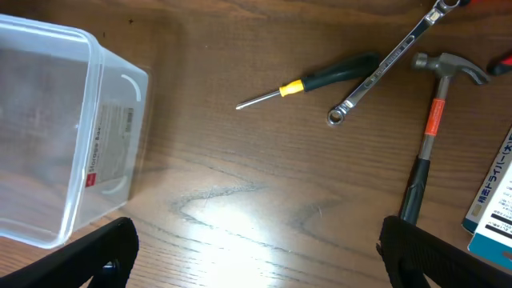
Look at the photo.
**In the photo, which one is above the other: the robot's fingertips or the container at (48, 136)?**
the container at (48, 136)

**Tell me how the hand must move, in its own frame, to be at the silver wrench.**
5.0 inches right, 1.5 inches up and 7.7 inches forward

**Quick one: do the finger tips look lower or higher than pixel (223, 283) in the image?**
higher

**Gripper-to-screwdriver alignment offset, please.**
2.6 inches right and 0.8 inches up

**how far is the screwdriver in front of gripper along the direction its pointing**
approximately 7.4 inches

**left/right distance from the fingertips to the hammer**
6.7 inches right

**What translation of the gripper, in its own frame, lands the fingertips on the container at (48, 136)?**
10.3 inches left, 2.2 inches down and 8.9 inches forward

